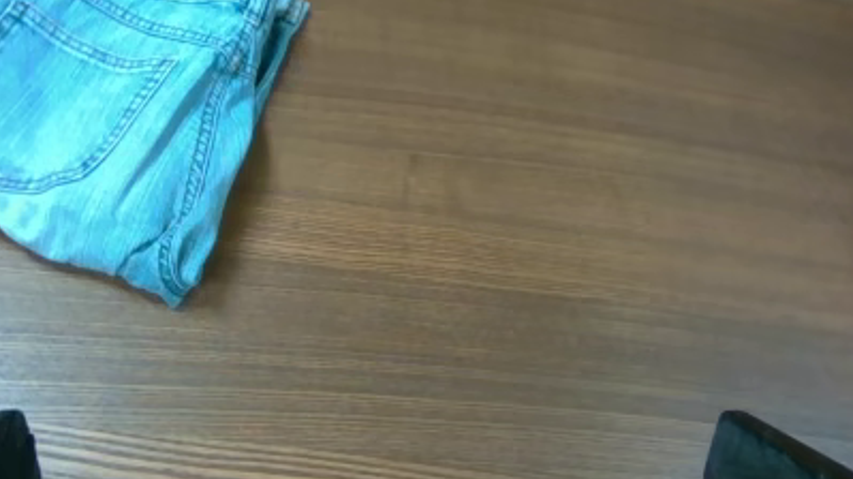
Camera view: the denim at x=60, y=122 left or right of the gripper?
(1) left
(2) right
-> (1)
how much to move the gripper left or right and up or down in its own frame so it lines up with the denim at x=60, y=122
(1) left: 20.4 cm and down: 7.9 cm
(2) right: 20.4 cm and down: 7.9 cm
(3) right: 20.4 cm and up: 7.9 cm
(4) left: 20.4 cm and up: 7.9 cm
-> (1)
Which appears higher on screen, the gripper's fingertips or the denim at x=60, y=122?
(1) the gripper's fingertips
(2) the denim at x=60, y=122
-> (2)
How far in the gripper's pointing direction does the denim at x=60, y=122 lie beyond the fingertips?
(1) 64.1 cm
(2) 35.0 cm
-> (2)
